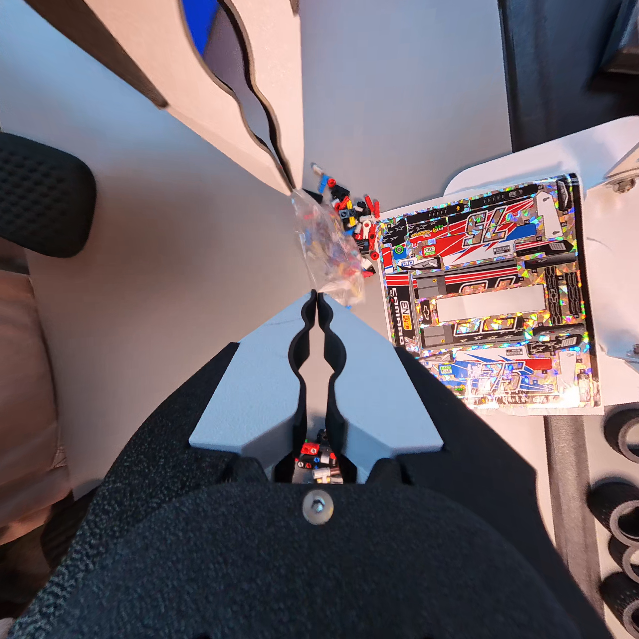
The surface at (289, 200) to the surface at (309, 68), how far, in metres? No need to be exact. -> 0.12
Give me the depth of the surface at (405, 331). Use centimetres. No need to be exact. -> 26
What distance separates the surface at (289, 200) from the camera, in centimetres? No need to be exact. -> 28
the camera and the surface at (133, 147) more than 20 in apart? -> Nope
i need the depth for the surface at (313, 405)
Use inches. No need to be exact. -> 11
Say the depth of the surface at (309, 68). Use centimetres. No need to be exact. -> 26
